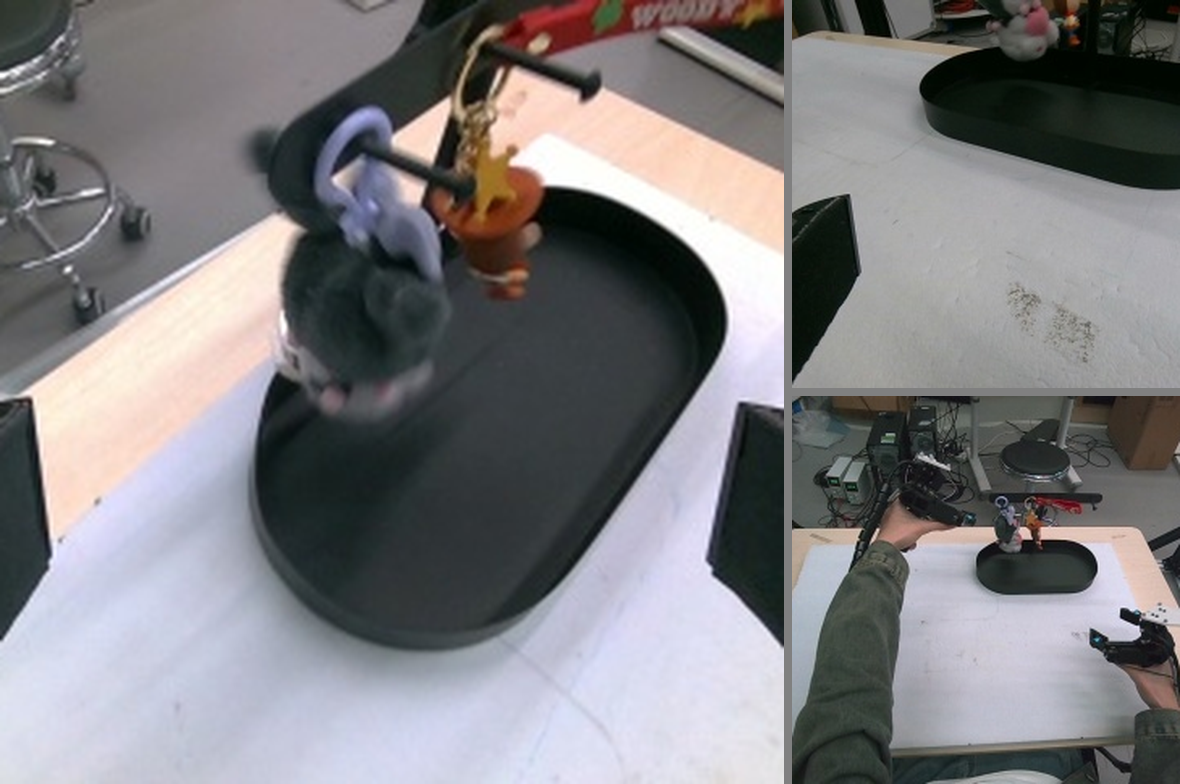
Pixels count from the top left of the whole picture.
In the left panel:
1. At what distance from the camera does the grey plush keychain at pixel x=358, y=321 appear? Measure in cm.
25.1 centimeters.
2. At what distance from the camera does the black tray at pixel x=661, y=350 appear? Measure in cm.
41.1 centimeters.
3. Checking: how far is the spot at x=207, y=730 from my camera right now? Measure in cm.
26.3 centimeters.
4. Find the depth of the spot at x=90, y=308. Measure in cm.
111.8 centimeters.
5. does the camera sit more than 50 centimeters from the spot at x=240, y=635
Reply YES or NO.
NO.
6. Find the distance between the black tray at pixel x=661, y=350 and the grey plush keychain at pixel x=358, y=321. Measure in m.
0.226 meters.
